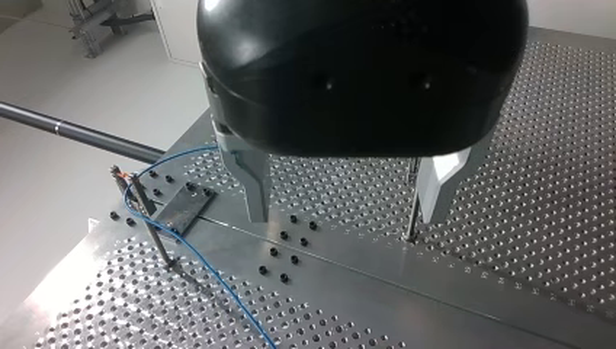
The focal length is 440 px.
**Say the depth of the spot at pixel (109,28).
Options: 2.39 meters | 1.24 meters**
2.39 meters

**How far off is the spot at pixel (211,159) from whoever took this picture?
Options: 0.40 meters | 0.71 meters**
0.71 meters

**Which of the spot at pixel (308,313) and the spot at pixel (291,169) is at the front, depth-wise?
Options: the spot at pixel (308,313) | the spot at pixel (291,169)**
the spot at pixel (308,313)

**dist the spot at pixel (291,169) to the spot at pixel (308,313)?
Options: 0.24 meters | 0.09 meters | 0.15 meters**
0.24 meters

